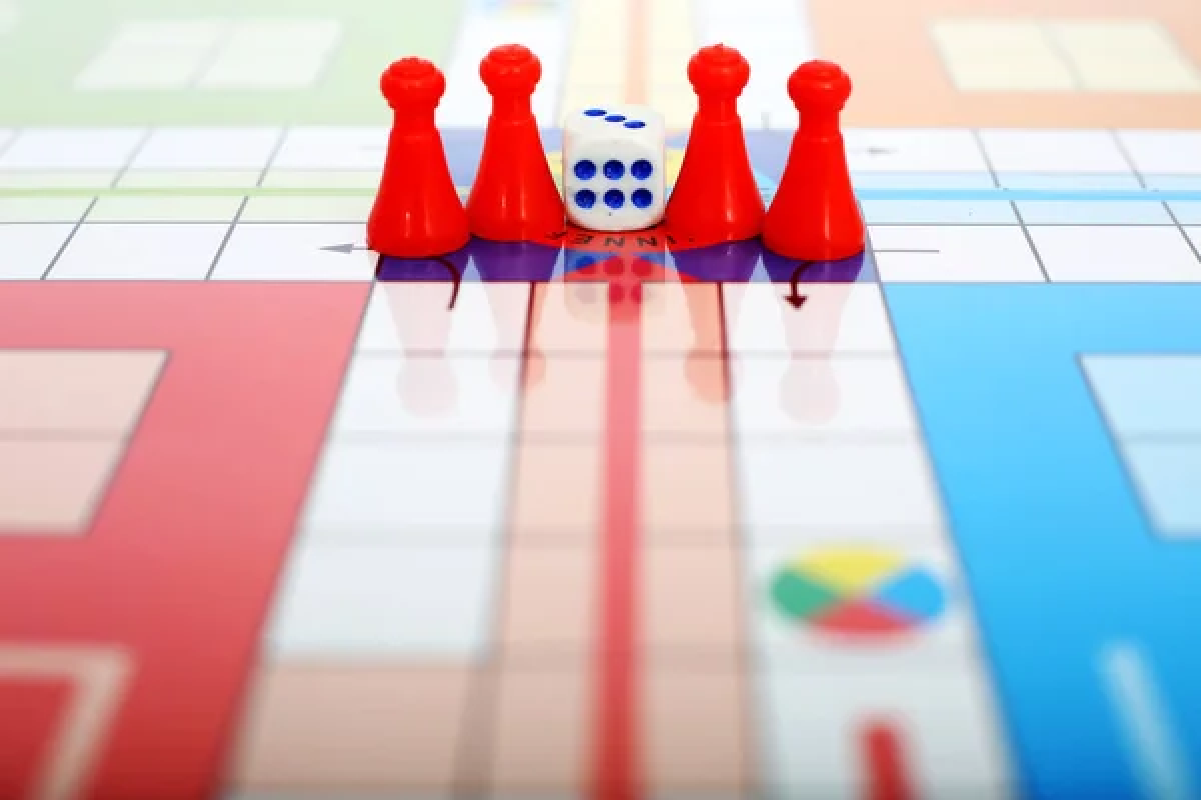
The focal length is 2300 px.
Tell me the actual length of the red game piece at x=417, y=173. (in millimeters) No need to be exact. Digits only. 24
